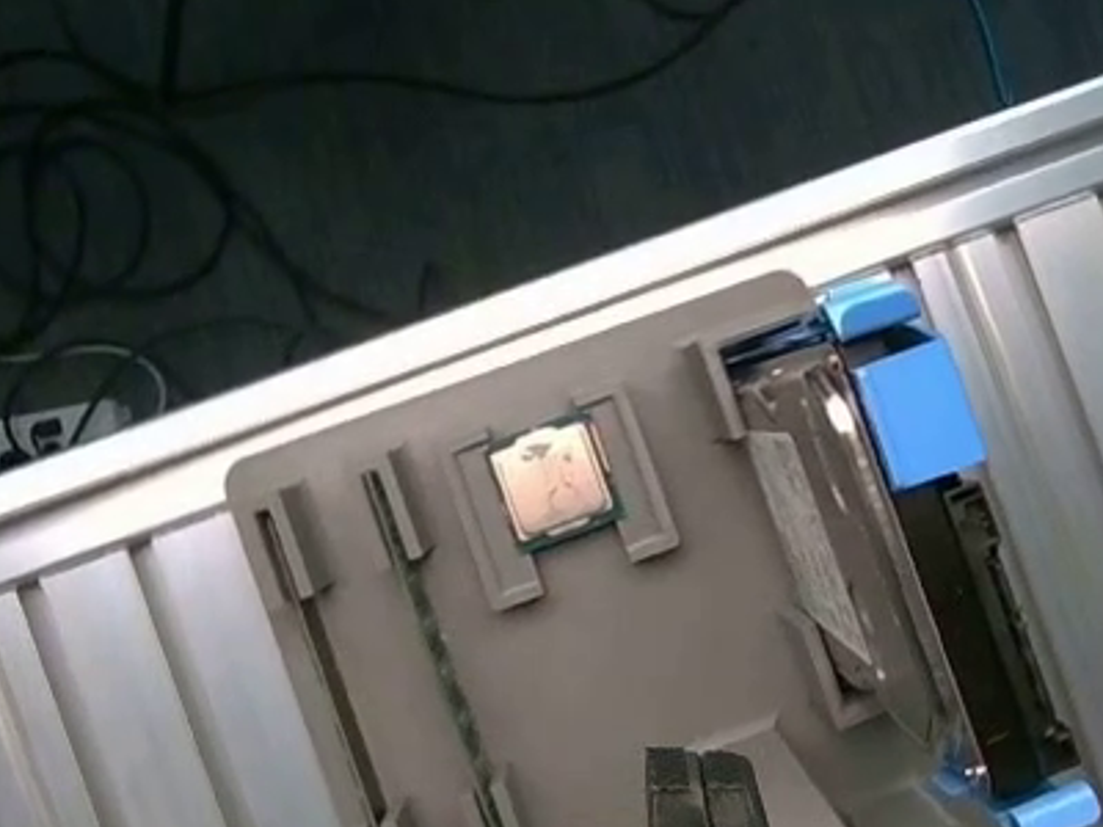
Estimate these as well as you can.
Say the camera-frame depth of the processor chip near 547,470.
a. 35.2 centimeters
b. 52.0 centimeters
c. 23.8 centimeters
a.
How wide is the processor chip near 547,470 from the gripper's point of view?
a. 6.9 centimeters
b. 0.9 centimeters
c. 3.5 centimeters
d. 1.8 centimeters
c.
